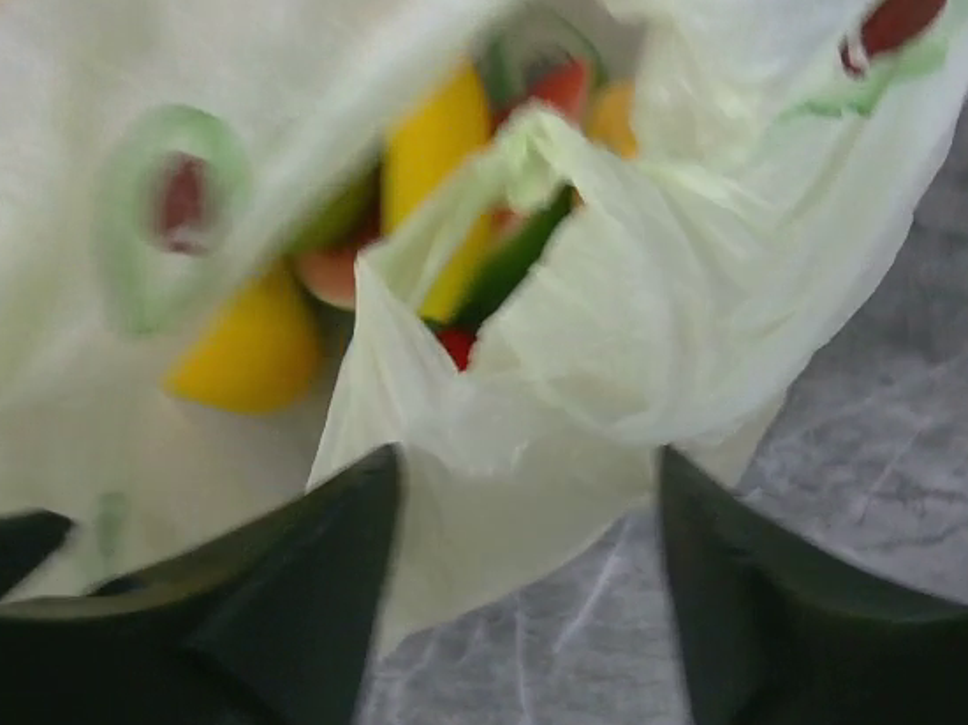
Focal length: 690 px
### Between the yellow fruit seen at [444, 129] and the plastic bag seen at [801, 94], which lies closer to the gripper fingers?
plastic bag

